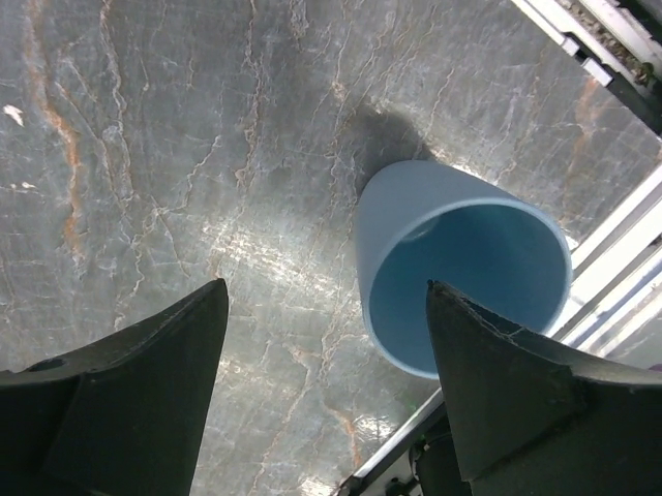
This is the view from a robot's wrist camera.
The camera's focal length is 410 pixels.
end effector tip to the blue mug distance - 4.3 centimeters
